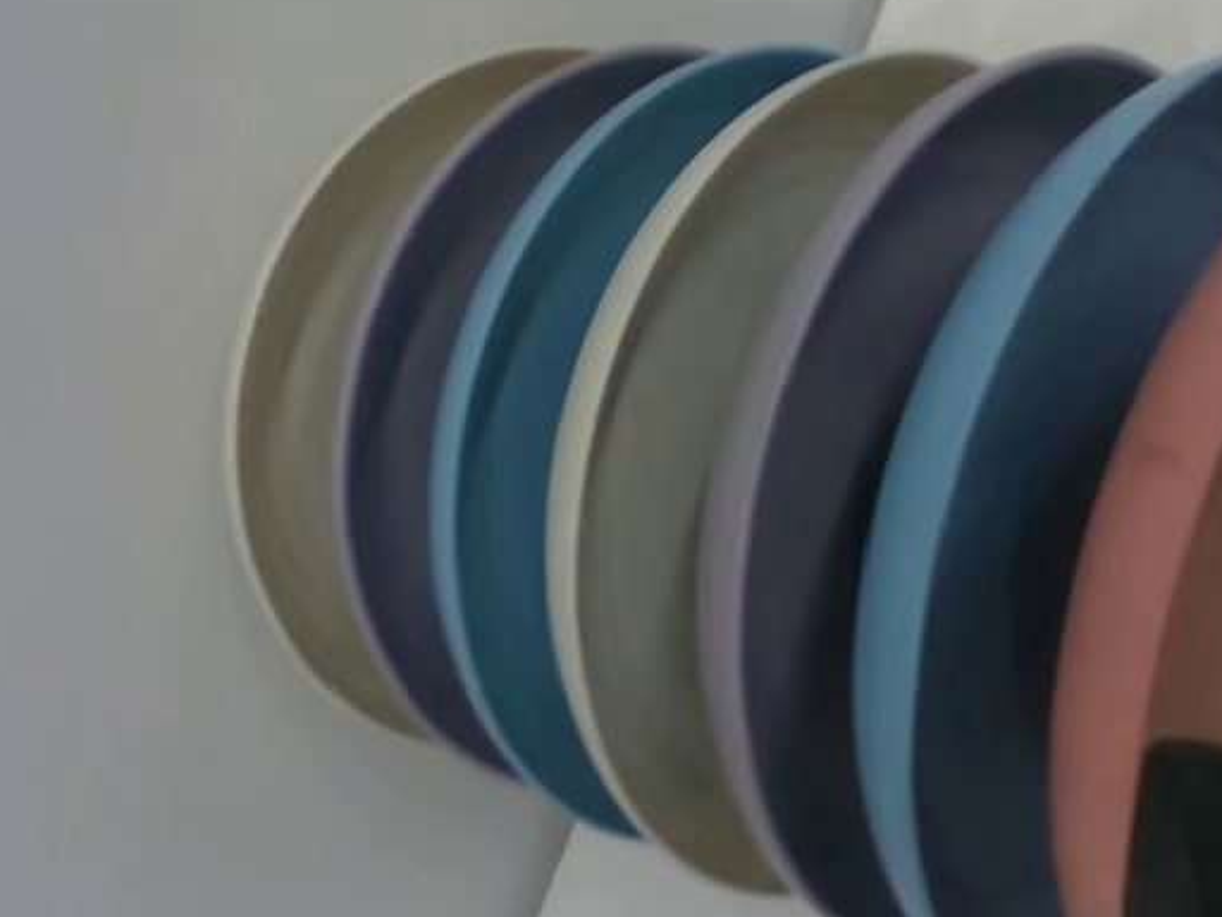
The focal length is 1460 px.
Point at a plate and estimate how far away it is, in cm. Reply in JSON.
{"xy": [869, 290], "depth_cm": 26.3}
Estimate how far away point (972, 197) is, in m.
0.276
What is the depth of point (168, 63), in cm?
31.5
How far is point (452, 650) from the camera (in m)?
0.316
